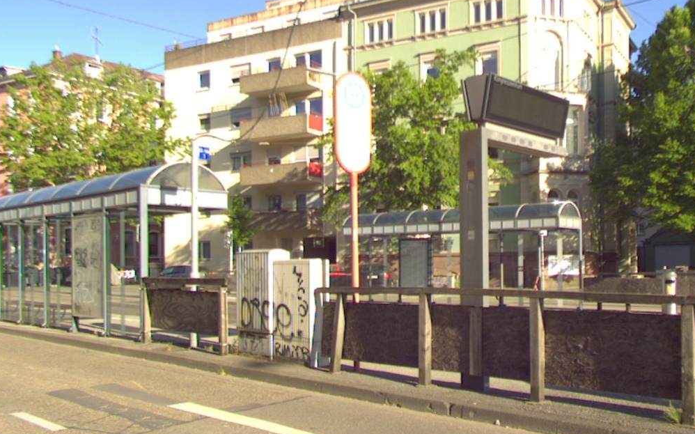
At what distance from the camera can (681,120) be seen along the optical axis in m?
30.1

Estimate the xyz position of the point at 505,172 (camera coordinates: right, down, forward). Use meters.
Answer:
(7.12, -1.94, 30.79)

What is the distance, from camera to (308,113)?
141 ft

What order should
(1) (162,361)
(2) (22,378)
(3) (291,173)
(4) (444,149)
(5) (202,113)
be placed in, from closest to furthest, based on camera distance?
1. (2) (22,378)
2. (1) (162,361)
3. (4) (444,149)
4. (3) (291,173)
5. (5) (202,113)

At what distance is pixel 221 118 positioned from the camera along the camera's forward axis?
47.0 meters

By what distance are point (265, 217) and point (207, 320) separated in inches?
1272

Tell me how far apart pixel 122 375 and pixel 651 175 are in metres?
24.8

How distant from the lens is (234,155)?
46173 millimetres

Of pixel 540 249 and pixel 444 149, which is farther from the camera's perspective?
pixel 444 149

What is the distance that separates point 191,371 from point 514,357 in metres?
4.83

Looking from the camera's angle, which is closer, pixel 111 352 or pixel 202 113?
pixel 111 352

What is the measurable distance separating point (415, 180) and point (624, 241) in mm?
16192

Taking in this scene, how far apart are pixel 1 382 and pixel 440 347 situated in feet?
18.3

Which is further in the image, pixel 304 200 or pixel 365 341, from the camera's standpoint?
pixel 304 200

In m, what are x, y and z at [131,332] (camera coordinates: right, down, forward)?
(-4.24, 2.24, 14.27)

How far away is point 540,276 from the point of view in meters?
19.6

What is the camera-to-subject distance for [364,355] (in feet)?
26.3

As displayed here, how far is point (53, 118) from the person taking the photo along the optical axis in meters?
42.1

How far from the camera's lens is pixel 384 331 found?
7839 millimetres

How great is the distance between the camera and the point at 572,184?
33.7 metres

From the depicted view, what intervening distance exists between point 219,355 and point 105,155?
3659 centimetres

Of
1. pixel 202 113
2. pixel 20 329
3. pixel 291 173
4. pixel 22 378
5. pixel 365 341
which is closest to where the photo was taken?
pixel 365 341

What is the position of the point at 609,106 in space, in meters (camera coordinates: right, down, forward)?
(15.18, -6.23, 39.10)
